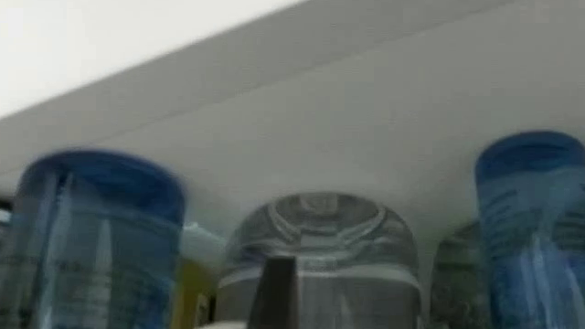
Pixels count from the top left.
the white bottom shelf seen at (x=326, y=32) ↔ the wider blue-tinted bottle seen at (x=93, y=260) distance (centimeters): 8.3
the blue bottle seen at (x=551, y=270) camera distance (centimeters): 15.1
the wider blue-tinted bottle seen at (x=93, y=260) range from camera (centimeters): 17.4
more remote of the spot at pixel (x=65, y=259) and the white bottom shelf seen at (x=326, y=32): spot at pixel (x=65, y=259)
Euclidean distance the blue bottle seen at (x=551, y=270) to the spot at pixel (x=60, y=127) (centimeters): 12.8
